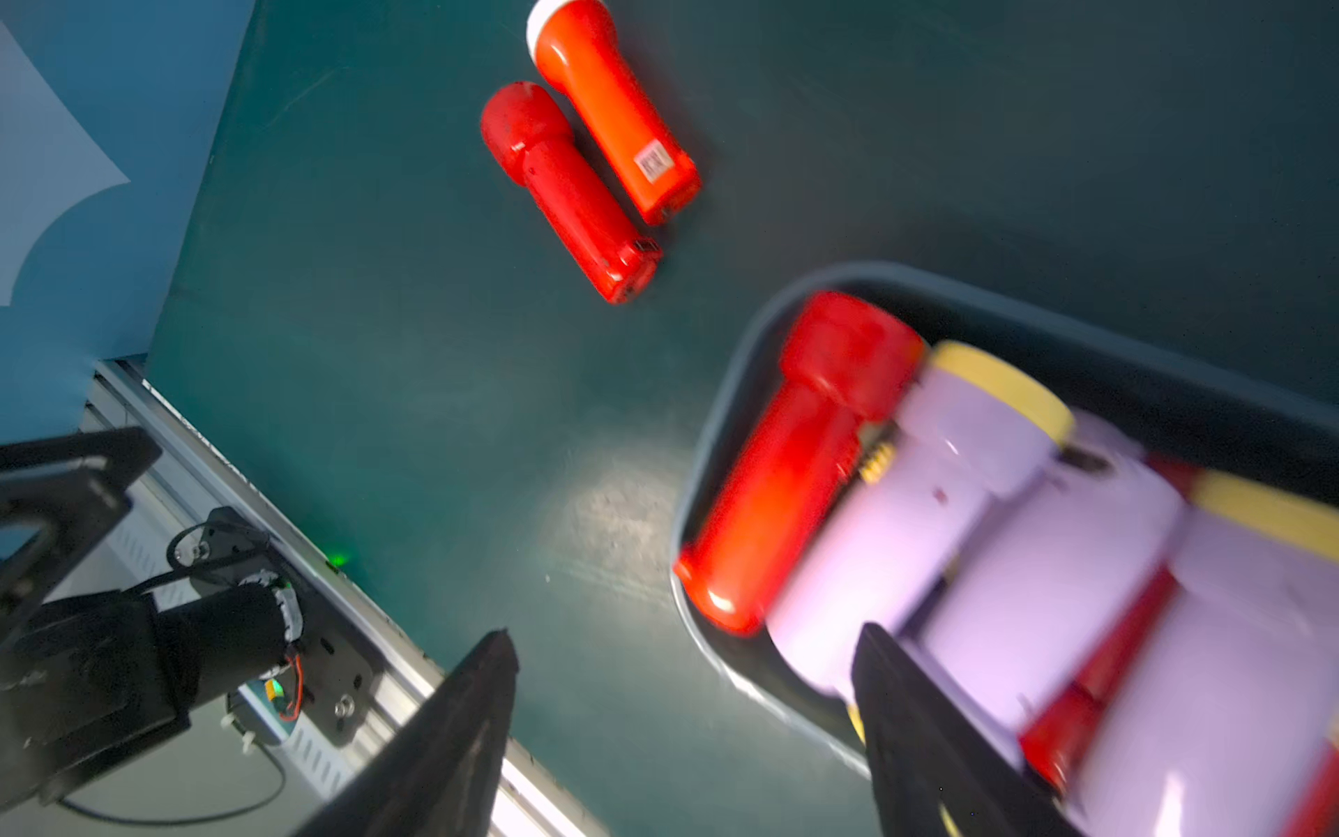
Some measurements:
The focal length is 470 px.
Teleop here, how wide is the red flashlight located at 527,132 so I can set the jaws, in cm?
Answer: The physical width of the red flashlight located at 527,132 comes out to 3.4 cm.
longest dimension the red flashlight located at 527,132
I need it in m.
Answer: Tip to tip, the red flashlight located at 527,132 measures about 0.124 m.
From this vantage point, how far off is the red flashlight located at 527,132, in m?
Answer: The camera is separated from the red flashlight located at 527,132 by 0.249 m.
